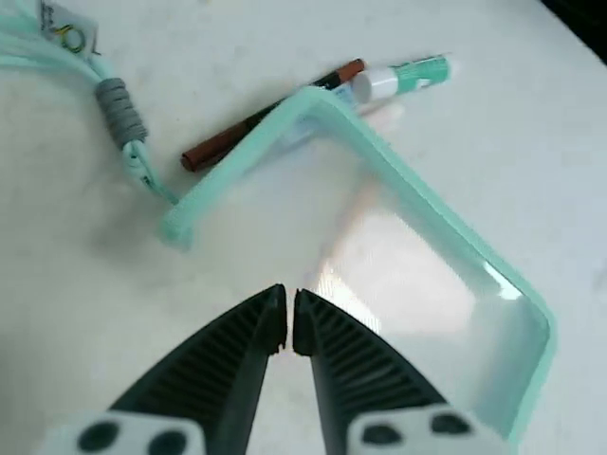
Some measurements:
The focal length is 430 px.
From the viewpoint of this shot, is the grey bead seen at (x=121, y=103) under 0.09 m away? Return a boolean. -> False
Is the surface at (x=513, y=168) or is the surface at (x=35, y=57) the farther one from the camera? -> The surface at (x=513, y=168).
I need to know if the surface at (x=503, y=150) is closer than 0.18 m to the camera. Return a boolean. -> False
